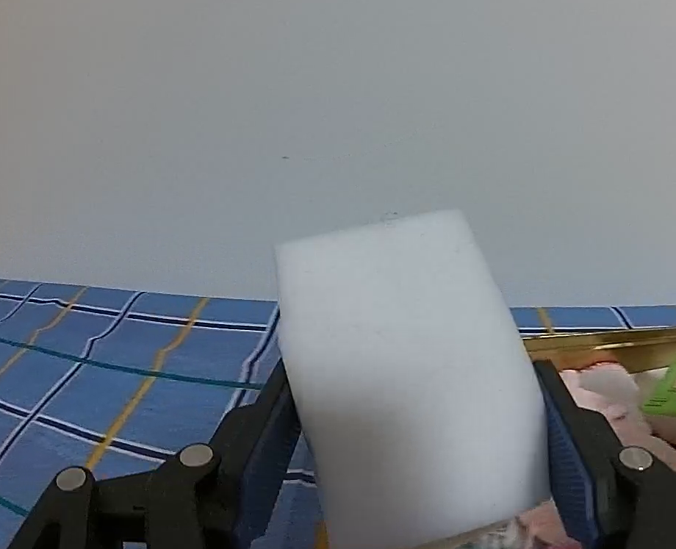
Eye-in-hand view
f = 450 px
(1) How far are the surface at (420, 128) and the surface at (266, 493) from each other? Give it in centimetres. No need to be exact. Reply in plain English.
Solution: A string stretched from the surface at (420, 128) to the surface at (266, 493) would measure 31 cm.
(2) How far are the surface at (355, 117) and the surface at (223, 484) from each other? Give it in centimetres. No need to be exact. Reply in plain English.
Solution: A string stretched from the surface at (355, 117) to the surface at (223, 484) would measure 32 cm.
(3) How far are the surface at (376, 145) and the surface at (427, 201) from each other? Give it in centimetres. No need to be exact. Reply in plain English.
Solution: A string stretched from the surface at (376, 145) to the surface at (427, 201) would measure 6 cm.
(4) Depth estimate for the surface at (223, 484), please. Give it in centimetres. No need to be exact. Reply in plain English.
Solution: The surface at (223, 484) has a depth from the camera of 8 cm.
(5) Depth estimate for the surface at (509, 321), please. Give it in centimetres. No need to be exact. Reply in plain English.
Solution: From where the picture was taken, the surface at (509, 321) is about 11 cm away.
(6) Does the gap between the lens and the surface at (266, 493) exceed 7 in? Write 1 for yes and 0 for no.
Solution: 0
